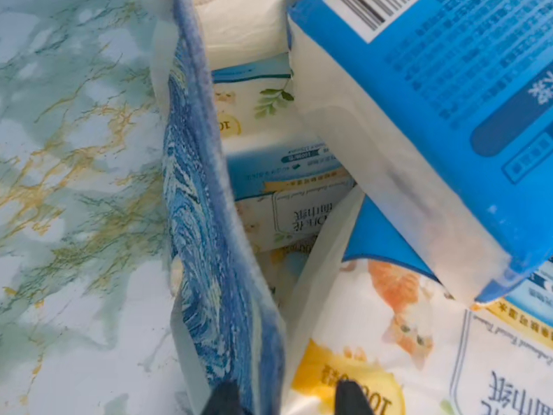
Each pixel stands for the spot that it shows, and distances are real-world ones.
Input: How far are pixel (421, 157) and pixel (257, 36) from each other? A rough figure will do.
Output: approx. 6 cm
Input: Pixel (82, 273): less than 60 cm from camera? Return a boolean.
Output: true
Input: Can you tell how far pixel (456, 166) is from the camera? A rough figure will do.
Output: approx. 11 cm
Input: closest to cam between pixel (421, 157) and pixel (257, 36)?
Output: pixel (421, 157)
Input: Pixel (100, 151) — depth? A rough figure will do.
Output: approx. 35 cm
